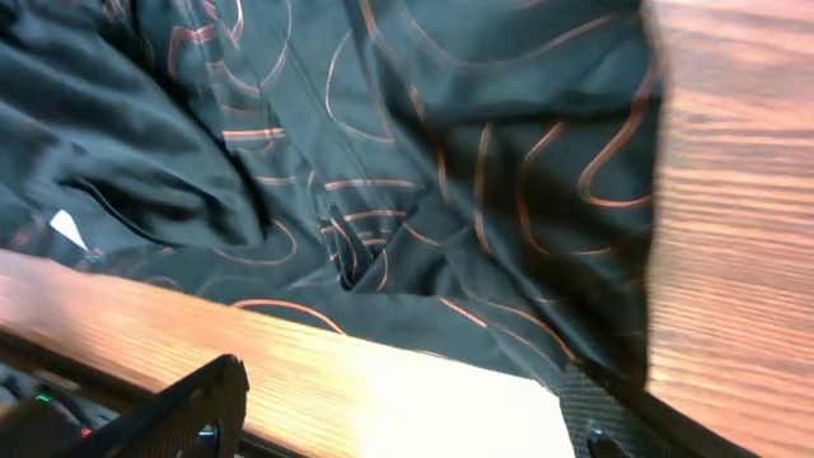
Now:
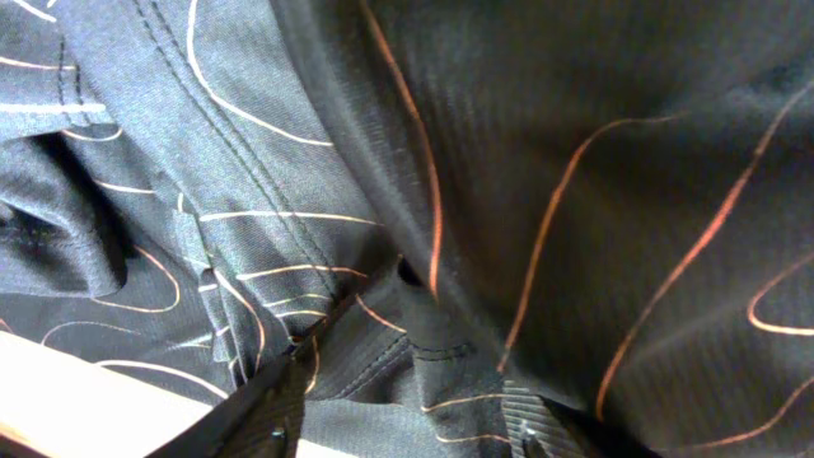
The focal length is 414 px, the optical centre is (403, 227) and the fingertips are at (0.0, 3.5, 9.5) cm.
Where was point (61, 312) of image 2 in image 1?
[215, 270]
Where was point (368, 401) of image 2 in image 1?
[418, 293]
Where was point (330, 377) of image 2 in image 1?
[394, 273]
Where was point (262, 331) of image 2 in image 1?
[355, 256]
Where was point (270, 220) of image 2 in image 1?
[361, 185]
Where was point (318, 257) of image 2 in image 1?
[385, 205]
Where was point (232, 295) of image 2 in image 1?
[339, 232]
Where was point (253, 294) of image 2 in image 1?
[352, 229]
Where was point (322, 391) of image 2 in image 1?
[390, 283]
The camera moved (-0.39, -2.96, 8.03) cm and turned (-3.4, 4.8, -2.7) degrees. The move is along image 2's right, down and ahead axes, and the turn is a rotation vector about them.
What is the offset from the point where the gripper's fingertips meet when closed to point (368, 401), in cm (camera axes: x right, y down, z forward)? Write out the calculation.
In image 1: (418, 293)
Lens distortion: small
Without the rotation = (418, 293) rotated by (3.4, -4.8, 2.7) degrees = (381, 268)
Disparity in y = 268 - 401 = -133 px
Pixels from centre = 268 - 227 = 41 px
Depth = (focal length × move down - pixels from centre × move ahead) / disparity = (414 × (-2.96) - 41 × 8.03) / (-133) = (-1225.44 - 329.23) / (-133) = -1554.67 / (-133) = 11.7 cm
Right of the camera = (x - centre x) × depth / focal length = (368 - 403) × 11.7 / 414 = -1.0 cm
Down from the camera = (y - centre y) × depth / focal length = (401 - 227) × 11.7 / 414 = 4.9 cm
Offset = (right, down, depth) - fingertips = (-1.0, 4.9, 11.7) - (0.0, 3.5, 9.5) = (-1.0, 1.4, 2.2) cm
Is that point where the fingertips would close? no
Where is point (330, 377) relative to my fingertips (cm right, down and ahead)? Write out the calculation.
In image 1: (394, 273)
Lens distortion: small
Without the rotation = (394, 273) rotated by (3.4, -4.8, 2.7) degrees = (358, 247)
Disparity in y = 247 - 377 = -130 px
Pixels from centre = 247 - 227 = 20 px
Depth = (focal length × move down - pixels from centre × move ahead) / disparity = (414 × (-2.96) - 20 × 8.03) / (-130) = (-1225.44 - 160.6) / (-130) = -1386.04 / (-130) = 10.7 cm
Right of the camera = (x - centre x) × depth / focal length = (330 - 403) × 10.7 / 414 = -1.9 cm
Down from the camera = (y - centre y) × depth / focal length = (377 - 227) × 10.7 / 414 = 3.9 cm
Offset = (right, down, depth) - fingertips = (-1.9, 3.9, 10.7) - (0.0, 3.5, 9.5) = (-1.9, 0.4, 1.2) cm
Is that point where the fingertips would close? maybe
